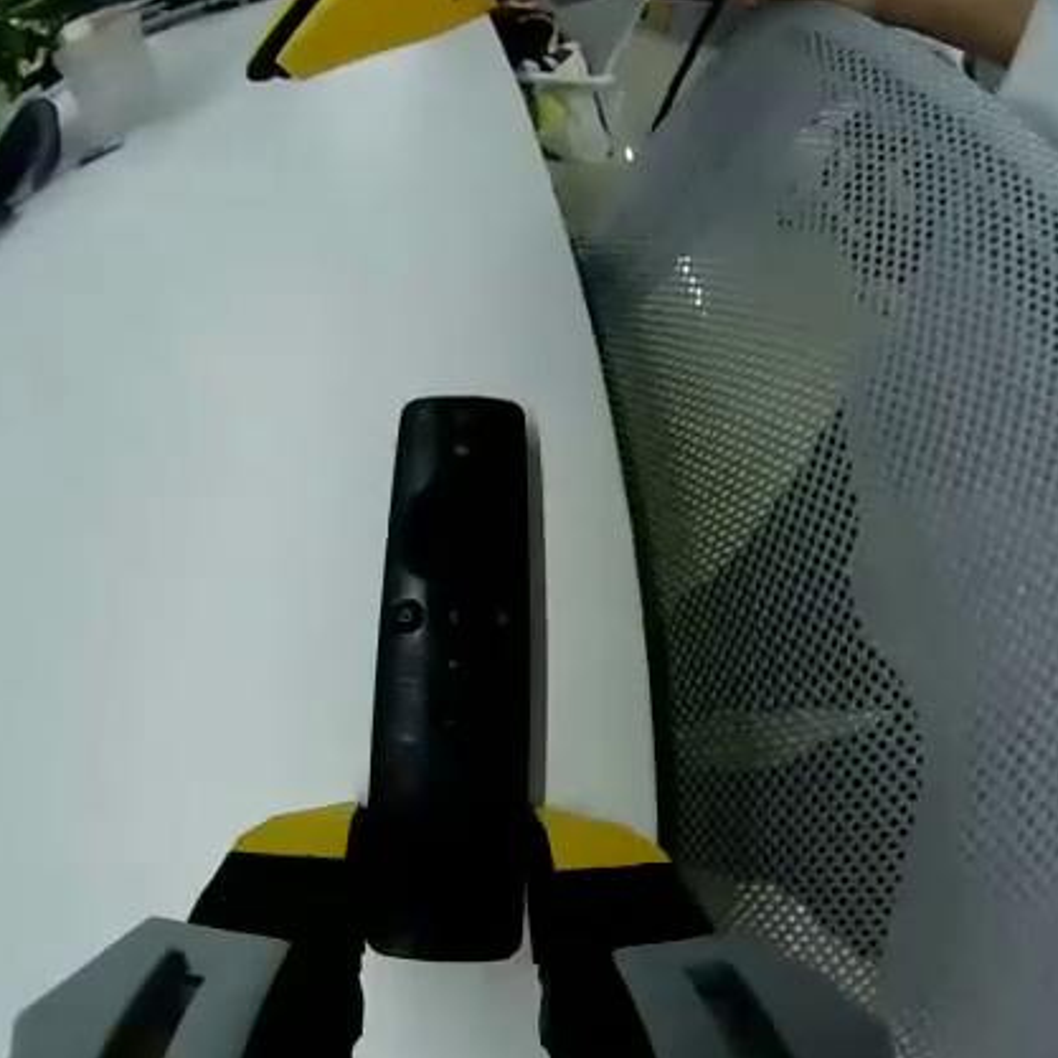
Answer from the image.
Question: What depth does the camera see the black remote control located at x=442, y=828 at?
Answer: 10.2 cm.

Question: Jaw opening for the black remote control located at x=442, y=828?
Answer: 3.5 cm.

